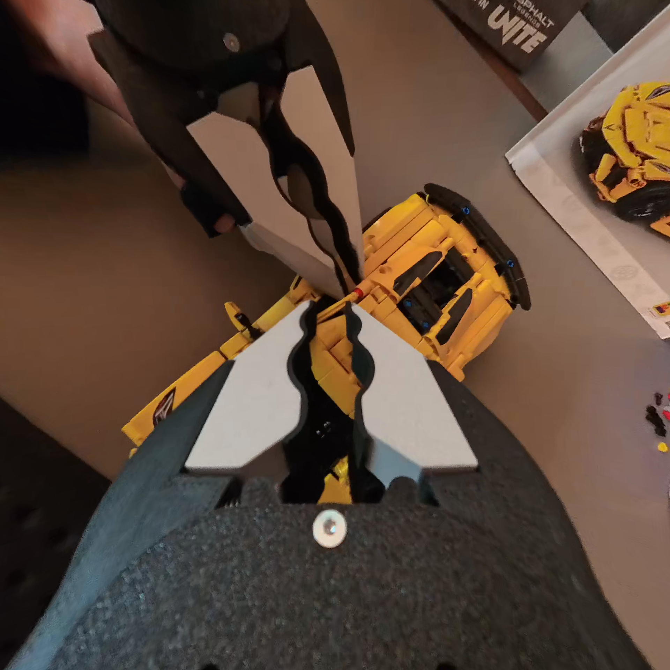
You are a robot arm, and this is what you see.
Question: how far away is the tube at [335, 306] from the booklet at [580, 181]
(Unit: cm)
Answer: 28.3 cm

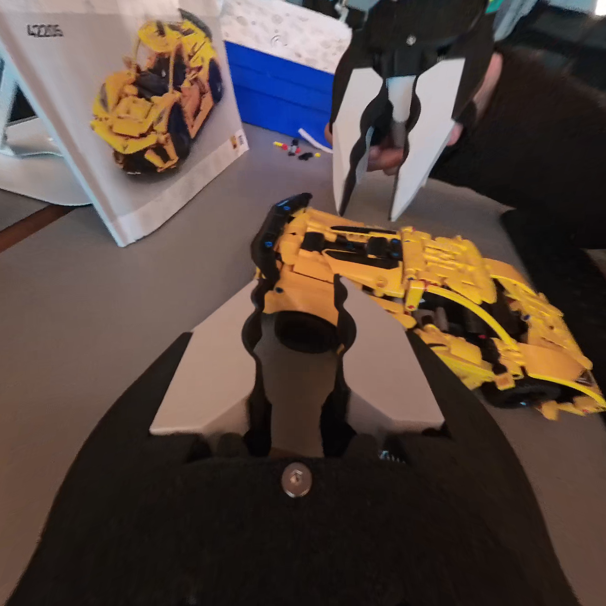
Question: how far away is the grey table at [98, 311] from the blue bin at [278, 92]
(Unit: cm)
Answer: 43.2 cm

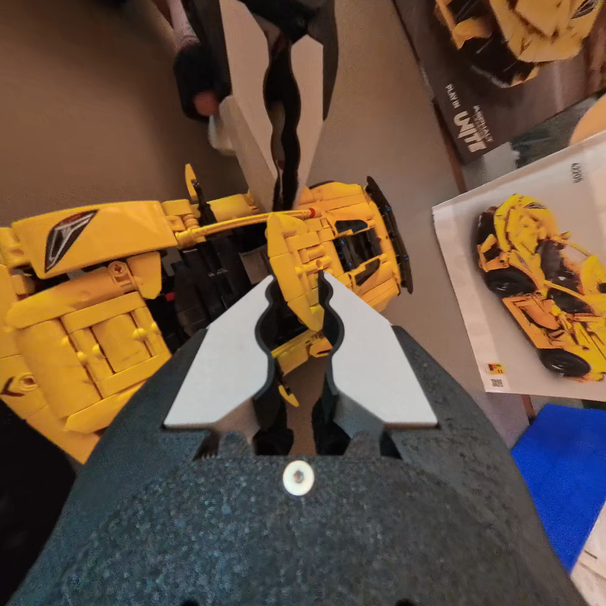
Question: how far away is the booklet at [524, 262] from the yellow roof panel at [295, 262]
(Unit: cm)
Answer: 28.7 cm

